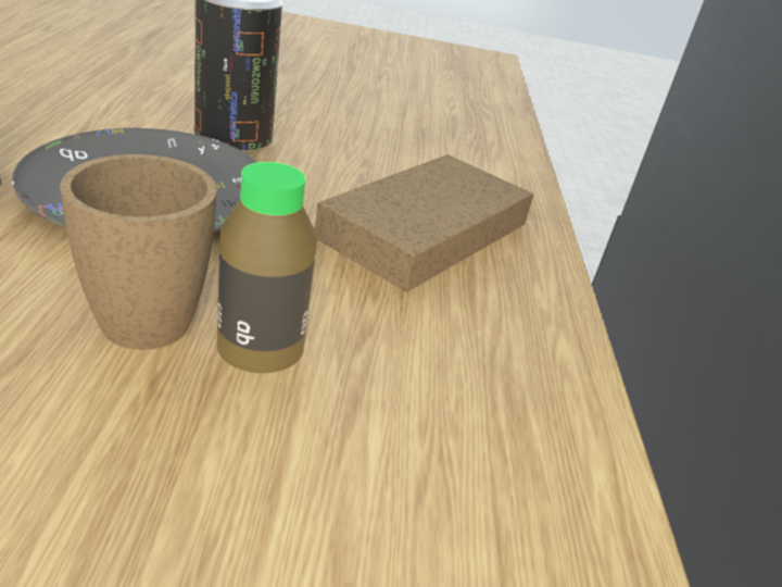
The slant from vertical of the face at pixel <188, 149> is 70°.
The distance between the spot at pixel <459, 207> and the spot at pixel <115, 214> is 10.2 inches.
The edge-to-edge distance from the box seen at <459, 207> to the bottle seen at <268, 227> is 3.3 inches.
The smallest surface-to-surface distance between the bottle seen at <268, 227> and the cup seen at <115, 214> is 0.2 inches.
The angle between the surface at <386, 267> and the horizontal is 90°.
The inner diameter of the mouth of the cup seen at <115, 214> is 2.5 inches.
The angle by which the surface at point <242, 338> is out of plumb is 0°.
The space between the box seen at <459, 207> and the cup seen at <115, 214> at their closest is 4.4 inches.
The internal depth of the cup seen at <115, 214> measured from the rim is 3.1 inches.
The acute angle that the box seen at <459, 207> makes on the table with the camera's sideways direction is 51°.
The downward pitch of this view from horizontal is 33°.
